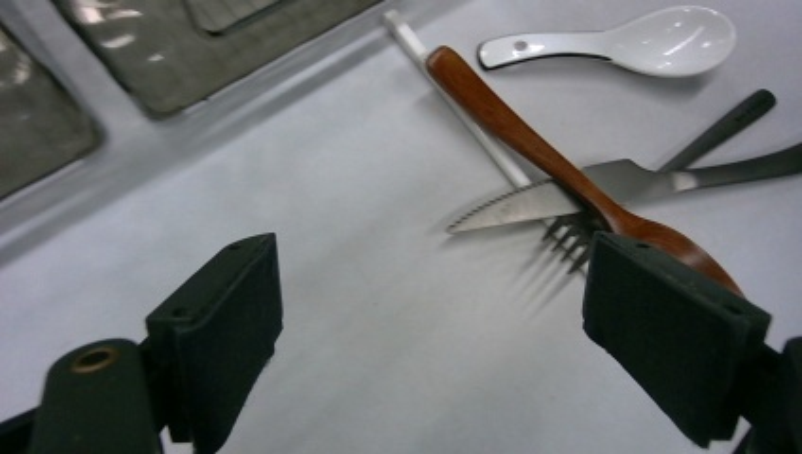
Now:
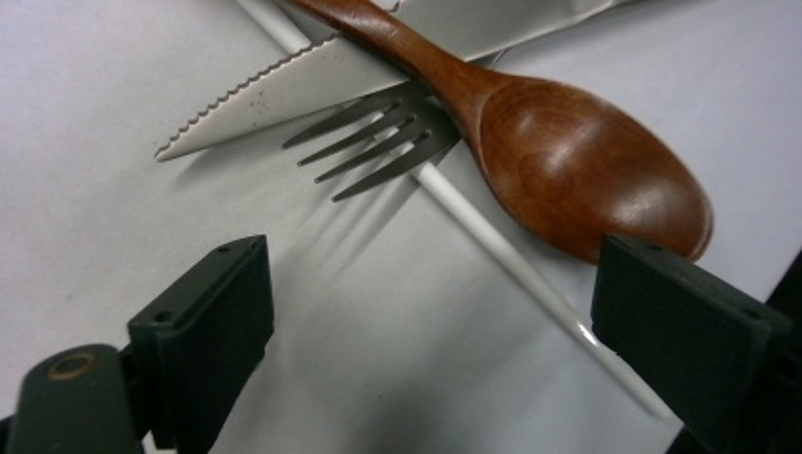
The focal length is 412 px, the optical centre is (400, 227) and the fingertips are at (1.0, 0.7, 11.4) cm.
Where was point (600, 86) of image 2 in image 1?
[683, 230]
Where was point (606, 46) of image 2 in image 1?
[687, 207]
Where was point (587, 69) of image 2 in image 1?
[675, 218]
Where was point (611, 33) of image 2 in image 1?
[690, 200]
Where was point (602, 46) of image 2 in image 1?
[685, 206]
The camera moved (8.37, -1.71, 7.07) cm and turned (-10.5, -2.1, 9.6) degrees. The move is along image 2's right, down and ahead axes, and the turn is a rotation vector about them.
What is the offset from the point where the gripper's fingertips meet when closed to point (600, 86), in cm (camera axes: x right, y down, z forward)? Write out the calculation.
Match in image 1: (683, 230)
Lens distortion: small
Without the rotation = (683, 230) rotated by (10.5, 2.1, -9.6) degrees = (704, 102)
Disparity in x = 704 - 600 = 104 px
Pixels from centre = 704 - 400 = 304 px
Depth = (focal length * move right - pixels from centre * move ahead) / disparity = (412 * 8.37 - 304 * 7.07) / 104 = (3448.44 - 2149.28) / 104 = 1299.16 / 104 = 12.5 cm
Right of the camera = (x - centre x) * depth / focal length = (600 - 400) * 12.5 / 412 = 6.1 cm
Down from the camera = (y - centre y) * depth / focal length = (86 - 227) * 12.5 / 412 = -4.3 cm
Offset = (right, down, depth) - fingertips = (6.1, -4.3, 12.5) - (1.0, 0.7, 11.4) = (5.1, -5.0, 1.1) cm
Is that point where the fingertips would close? no
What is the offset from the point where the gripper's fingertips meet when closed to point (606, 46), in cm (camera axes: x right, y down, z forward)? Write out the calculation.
Match in image 1: (687, 207)
Lens distortion: small
Without the rotation = (687, 207) rotated by (10.5, 2.1, -9.6) degrees = (707, 76)
Disparity in x = 707 - 606 = 101 px
Pixels from centre = 707 - 400 = 307 px
Depth = (focal length * move right - pixels from centre * move ahead) / disparity = (412 * 8.37 - 307 * 7.07) / 101 = (3448.44 - 2170.49) / 101 = 1277.95 / 101 = 12.7 cm
Right of the camera = (x - centre x) * depth / focal length = (606 - 400) * 12.7 / 412 = 6.3 cm
Down from the camera = (y - centre y) * depth / focal length = (46 - 227) * 12.7 / 412 = -5.6 cm
Offset = (right, down, depth) - fingertips = (6.3, -5.6, 12.7) - (1.0, 0.7, 11.4) = (5.3, -6.3, 1.3) cm
Is that point where the fingertips would close? no
